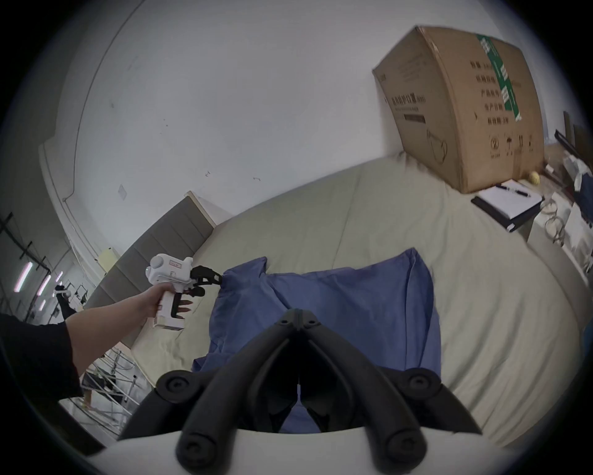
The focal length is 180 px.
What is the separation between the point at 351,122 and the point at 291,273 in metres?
0.854

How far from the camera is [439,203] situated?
1.240 feet

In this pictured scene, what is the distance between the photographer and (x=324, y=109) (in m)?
0.773

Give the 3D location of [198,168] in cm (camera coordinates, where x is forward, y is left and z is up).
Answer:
(110.4, 72.5, 51.3)

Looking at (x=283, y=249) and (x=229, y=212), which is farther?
(x=229, y=212)

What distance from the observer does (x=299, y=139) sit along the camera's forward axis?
0.903 meters

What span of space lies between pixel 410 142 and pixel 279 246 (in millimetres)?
778

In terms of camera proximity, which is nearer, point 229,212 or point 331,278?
point 331,278

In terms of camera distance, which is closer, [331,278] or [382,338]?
[382,338]

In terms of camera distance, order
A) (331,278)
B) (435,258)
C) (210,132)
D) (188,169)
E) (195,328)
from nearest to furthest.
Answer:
(435,258)
(331,278)
(195,328)
(210,132)
(188,169)

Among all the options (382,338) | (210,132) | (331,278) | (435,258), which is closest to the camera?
(382,338)

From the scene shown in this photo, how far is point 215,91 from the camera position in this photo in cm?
75.3

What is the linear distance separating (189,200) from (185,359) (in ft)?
3.916

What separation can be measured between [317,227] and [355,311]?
0.336 m

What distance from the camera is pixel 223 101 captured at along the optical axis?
0.796m

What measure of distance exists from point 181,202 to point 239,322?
3.785 ft

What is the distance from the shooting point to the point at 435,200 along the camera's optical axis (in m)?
0.395

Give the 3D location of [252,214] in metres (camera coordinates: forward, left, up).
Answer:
(1.084, 0.277, 0.149)

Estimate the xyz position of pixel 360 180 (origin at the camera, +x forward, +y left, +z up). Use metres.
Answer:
(0.719, -0.283, 0.253)

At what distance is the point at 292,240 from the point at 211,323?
37.1cm

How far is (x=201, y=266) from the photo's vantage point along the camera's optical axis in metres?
0.480

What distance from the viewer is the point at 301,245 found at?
541mm

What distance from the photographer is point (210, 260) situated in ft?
2.699
